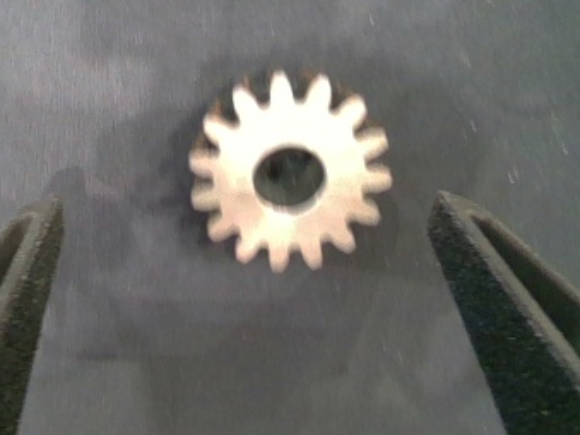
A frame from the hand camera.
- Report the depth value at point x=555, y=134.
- 14.7 cm
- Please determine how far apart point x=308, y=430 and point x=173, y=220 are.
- 8.3 cm
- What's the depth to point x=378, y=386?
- 17.3 cm
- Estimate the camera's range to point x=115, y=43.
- 12.7 cm
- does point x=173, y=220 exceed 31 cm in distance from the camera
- no
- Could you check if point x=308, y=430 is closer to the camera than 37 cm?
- yes
